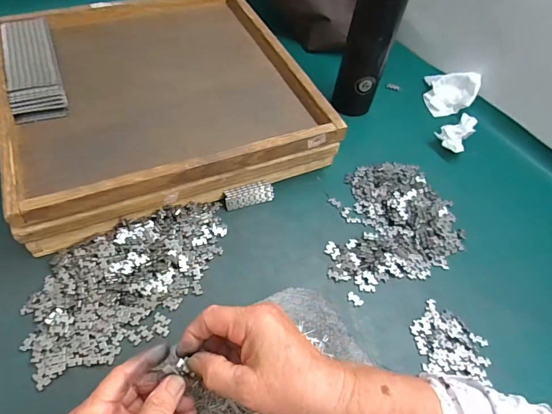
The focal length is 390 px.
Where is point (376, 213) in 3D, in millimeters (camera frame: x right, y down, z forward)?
(129, 9, 510)

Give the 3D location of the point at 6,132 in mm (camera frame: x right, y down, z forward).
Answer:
(-315, -86, 436)

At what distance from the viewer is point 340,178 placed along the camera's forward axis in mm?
549

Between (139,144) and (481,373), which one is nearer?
(481,373)

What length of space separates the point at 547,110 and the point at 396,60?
256 mm

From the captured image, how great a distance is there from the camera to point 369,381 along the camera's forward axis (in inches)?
10.70

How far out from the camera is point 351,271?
451 mm

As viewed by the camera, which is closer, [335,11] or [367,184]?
[367,184]

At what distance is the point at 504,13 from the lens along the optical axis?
0.614m

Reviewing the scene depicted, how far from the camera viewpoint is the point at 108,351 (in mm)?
372

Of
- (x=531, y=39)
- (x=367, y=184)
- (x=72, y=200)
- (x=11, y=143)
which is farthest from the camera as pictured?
(x=531, y=39)

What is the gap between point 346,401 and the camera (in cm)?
26.4

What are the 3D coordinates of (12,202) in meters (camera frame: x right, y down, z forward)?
(-0.267, -0.004, 0.376)

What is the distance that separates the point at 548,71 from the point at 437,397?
1.772 feet

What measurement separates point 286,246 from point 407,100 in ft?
1.215

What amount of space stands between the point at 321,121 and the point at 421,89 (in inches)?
10.69

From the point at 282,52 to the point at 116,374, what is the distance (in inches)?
19.21

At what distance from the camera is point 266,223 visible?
1.623 ft

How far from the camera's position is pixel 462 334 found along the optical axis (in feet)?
1.356

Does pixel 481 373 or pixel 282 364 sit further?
pixel 481 373

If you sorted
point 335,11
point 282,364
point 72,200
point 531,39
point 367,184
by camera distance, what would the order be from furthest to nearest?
point 335,11 → point 531,39 → point 367,184 → point 72,200 → point 282,364

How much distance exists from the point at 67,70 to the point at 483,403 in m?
0.598

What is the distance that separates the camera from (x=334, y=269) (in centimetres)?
45.5
